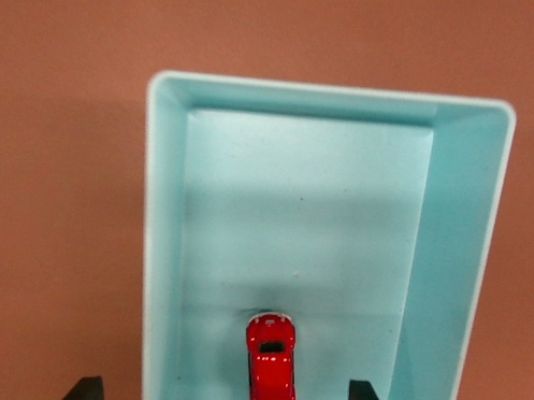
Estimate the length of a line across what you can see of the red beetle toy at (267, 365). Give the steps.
True span ≈ 4.0 cm
Endpoints: (248, 365), (292, 365)
Span in pixels = 292 − 248 = 44 px
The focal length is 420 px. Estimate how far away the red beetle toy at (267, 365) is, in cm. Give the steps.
Distance from the camera = focal length × true span ÷ span in pixels = 420 × 4.0 ÷ 44 = 38.2 cm
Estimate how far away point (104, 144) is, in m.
0.362
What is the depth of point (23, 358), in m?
0.407
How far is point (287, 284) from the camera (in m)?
0.395
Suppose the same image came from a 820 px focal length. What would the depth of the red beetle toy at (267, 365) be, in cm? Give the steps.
Distance from the camera = focal length × true span ÷ span in pixels = 820 × 4.0 ÷ 44 = 74.5 cm
